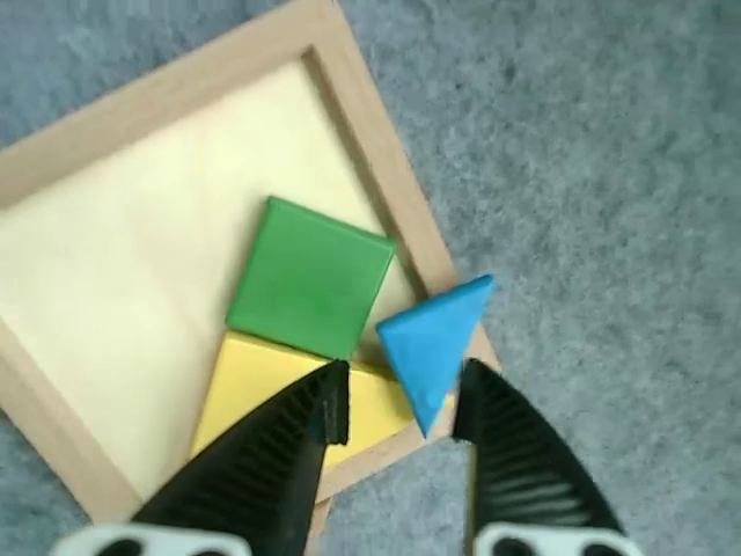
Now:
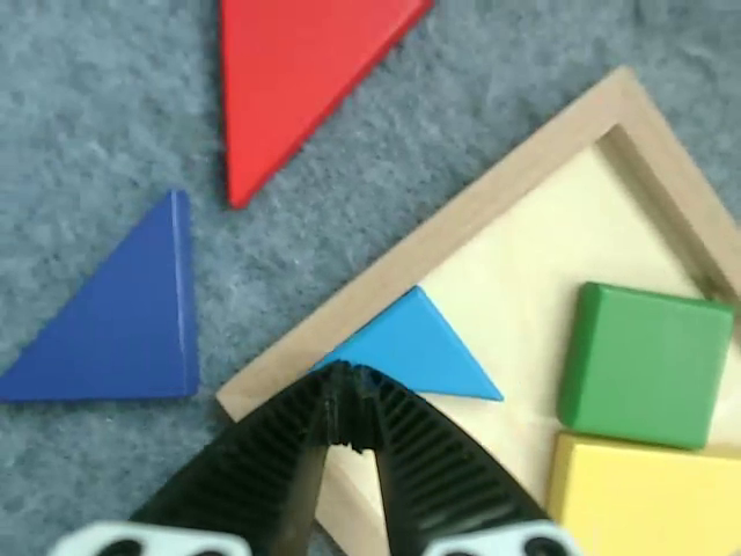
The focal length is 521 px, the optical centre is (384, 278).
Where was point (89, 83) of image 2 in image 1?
out of view
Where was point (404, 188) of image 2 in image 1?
[102, 61]
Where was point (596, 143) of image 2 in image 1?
[301, 59]
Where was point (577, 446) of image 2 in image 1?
[228, 339]
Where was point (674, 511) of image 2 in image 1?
hidden
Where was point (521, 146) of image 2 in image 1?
[211, 42]
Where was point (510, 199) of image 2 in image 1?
[198, 95]
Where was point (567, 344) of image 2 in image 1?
[248, 249]
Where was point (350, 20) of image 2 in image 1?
out of view
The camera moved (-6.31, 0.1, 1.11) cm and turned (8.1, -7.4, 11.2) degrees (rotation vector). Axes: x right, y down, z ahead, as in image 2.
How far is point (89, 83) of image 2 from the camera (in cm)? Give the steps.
Match in image 1: out of view, so can't triangulate
Depth by eye ≈ 12.3 cm
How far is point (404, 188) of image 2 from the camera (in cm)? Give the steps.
Match in image 1: (102, 61)
Lens distortion: small
With the camera's turn undone = (102, 61) rotated by (-8.1, 7.4, -11.2) degrees = (167, 199)
Disparity in x = 167 − 404 = -237 px
Pixels from centre = 167 − 384 = -217 px
Depth = (focal length × move right − pixels from centre × move ahead) / disparity = (521 × (-6.31) − (-217) × 1.11) / (-237) = (-3287.51 − (-240.87)) / (-237) = -3046.64 / (-237) = 12.9 cm
